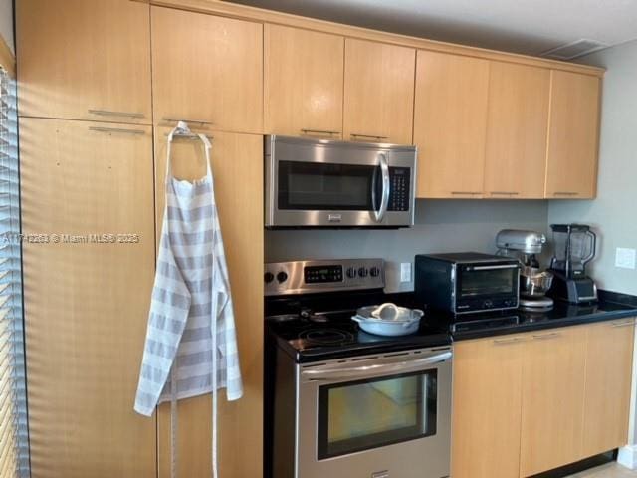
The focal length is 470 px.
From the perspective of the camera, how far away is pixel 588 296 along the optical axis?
9.33 feet

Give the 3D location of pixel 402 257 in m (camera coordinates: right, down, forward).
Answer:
(0.50, 0.11, 2.81)

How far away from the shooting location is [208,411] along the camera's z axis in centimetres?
200

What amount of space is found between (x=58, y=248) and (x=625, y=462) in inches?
128

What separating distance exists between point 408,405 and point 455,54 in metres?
1.79

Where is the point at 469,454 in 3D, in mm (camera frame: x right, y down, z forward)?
(738, 1055, 2297)

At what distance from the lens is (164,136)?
1876 millimetres

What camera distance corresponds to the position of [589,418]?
2.66 m

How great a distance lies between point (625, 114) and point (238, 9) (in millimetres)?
2334

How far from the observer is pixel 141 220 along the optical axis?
6.09ft

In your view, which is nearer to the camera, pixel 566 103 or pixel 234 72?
pixel 234 72

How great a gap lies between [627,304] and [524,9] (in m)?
1.79

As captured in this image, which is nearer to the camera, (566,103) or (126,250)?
(126,250)

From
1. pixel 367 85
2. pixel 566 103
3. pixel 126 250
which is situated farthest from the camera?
pixel 566 103

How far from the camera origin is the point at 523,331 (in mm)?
2373

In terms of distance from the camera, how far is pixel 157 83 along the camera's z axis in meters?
1.86

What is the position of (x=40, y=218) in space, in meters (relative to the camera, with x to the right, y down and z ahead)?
(-1.02, -0.08, 1.73)

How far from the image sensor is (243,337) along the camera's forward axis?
2.06 meters

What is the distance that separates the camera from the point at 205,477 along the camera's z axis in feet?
6.60

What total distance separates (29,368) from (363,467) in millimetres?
1388

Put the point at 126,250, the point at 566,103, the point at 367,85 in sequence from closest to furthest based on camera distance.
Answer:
the point at 126,250 → the point at 367,85 → the point at 566,103

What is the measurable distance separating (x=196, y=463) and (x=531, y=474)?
5.72ft

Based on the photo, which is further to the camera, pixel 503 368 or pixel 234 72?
pixel 503 368
